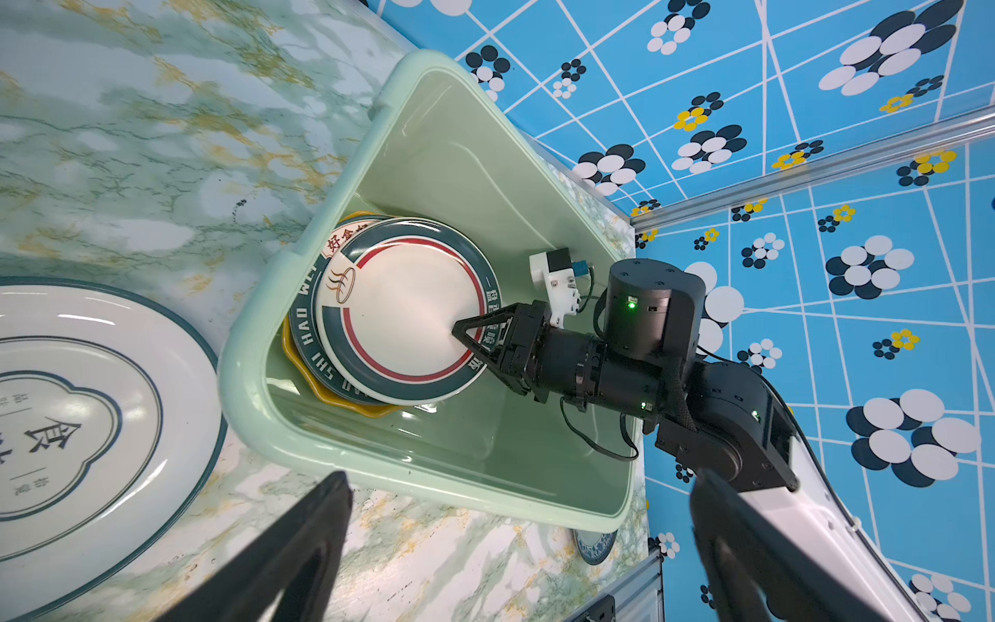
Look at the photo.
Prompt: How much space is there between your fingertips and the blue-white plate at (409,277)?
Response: 0.292 metres

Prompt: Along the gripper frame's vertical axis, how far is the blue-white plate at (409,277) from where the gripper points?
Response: down 0.061 metres

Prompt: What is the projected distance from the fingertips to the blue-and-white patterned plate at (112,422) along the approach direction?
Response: 0.111 metres

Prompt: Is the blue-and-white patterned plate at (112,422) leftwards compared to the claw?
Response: yes

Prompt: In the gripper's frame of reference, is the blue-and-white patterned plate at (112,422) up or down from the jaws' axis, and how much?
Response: down 0.092 metres

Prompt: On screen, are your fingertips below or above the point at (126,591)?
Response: above

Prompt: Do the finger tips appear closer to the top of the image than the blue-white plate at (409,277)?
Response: no

